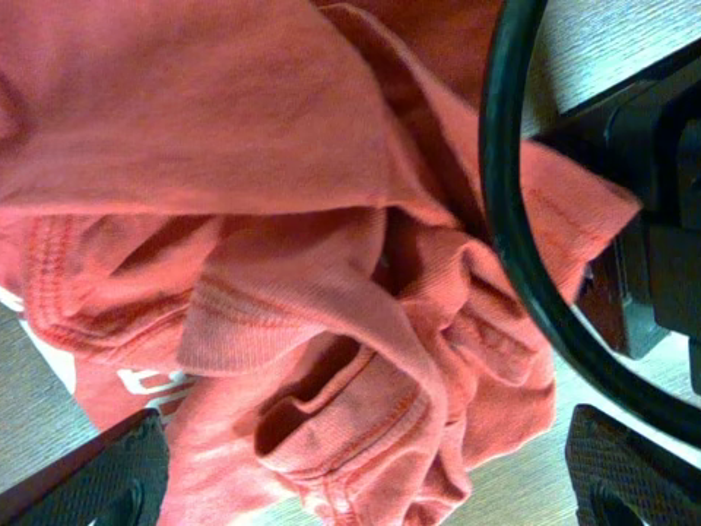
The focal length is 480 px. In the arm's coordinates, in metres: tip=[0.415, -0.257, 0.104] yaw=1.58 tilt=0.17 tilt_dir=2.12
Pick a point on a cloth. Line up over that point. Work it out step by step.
Cloth: at (284, 328)
Going straight down, the gripper lands at: (343, 315)
Offset right in the image ≈ -0.017 m
Offset up in the image ≈ -0.004 m
Image right, in the arm's axes = (cos(yaw), sin(yaw)) = (cos(1.58), sin(1.58)) = (-0.009, 1.000)
Image up, in the arm's axes = (-sin(yaw), cos(yaw)) = (-1.000, -0.009)
Move = offset right × image right + offset up × image up = -0.017 × (-0.009, 1.000) + (-0.004) × (-1.000, -0.009) = (0.004, -0.017) m
New position = tip + move = (0.415, -0.257) + (0.004, -0.017) = (0.419, -0.274) m
Distance to move = √(0.004² + (-0.017)²) = 0.017 m
Lined up already (within 0.02 m)? 0.017 < 0.02, so yes
